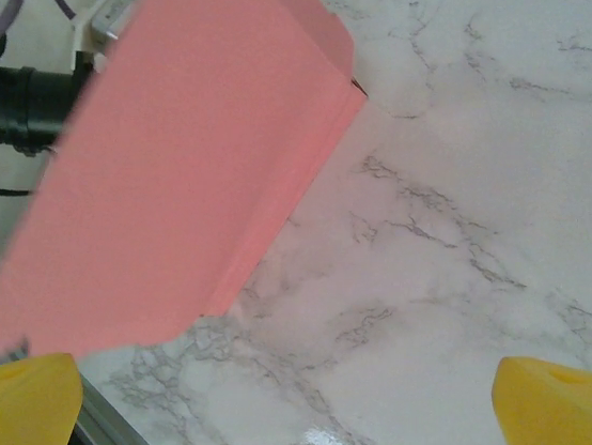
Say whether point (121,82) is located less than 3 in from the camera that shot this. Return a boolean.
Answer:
False
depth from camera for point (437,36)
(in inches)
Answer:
It's 10.8 in away.
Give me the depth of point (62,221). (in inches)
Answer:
Approximately 7.0 in.
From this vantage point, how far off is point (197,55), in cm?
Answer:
The depth is 17.9 cm.
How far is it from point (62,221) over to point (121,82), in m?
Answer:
Looks like 0.065 m.
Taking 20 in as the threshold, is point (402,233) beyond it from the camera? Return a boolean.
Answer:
False
